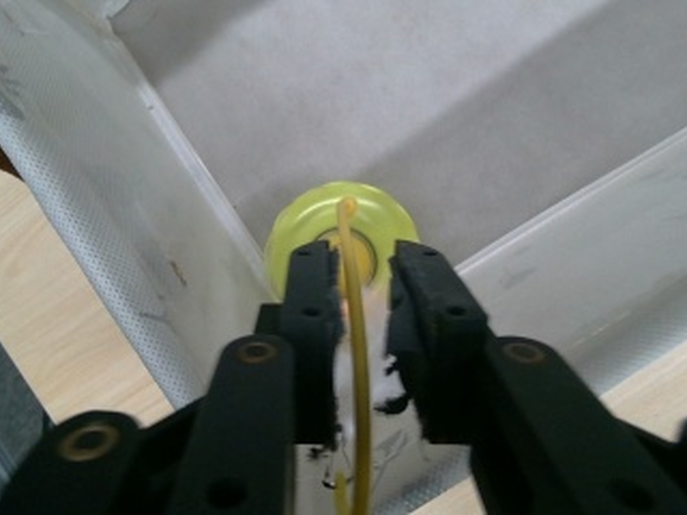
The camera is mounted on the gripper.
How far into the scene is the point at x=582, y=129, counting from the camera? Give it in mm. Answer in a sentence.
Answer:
The point at x=582, y=129 appears at a camera distance of 296 millimeters.
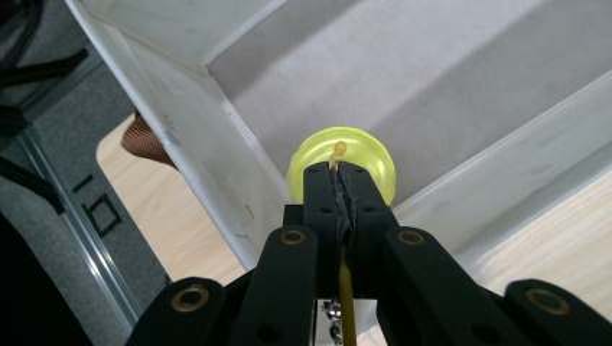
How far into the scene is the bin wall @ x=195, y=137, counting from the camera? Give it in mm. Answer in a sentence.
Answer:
The bin wall @ x=195, y=137 appears at a camera distance of 213 millimeters.
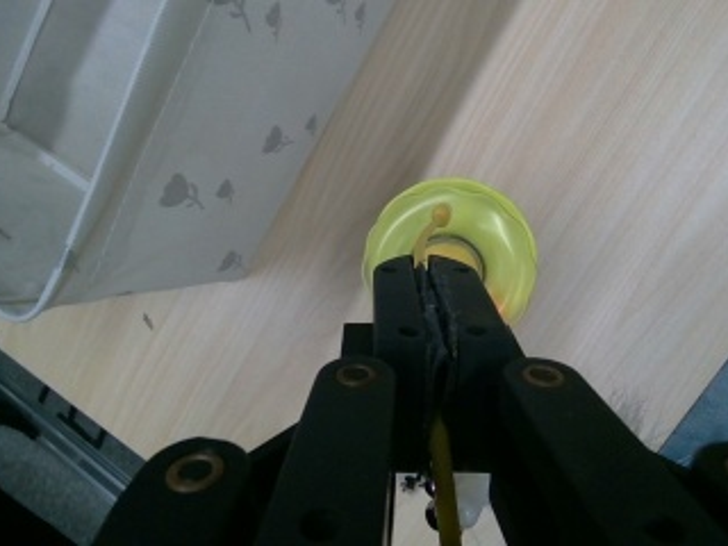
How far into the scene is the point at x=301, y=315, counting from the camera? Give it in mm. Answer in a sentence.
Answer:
The point at x=301, y=315 appears at a camera distance of 390 millimeters.
